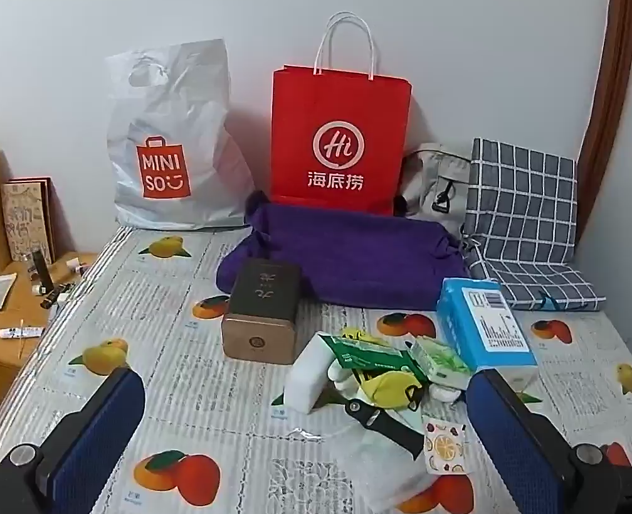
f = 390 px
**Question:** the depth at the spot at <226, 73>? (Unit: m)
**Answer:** 0.52 metres

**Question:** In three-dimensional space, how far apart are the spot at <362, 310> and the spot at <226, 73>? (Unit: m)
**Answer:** 0.40 metres

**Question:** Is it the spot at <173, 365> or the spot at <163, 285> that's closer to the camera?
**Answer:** the spot at <173, 365>

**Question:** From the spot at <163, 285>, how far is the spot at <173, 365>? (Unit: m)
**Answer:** 0.15 metres

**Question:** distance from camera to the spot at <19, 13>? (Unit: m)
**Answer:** 0.53 metres

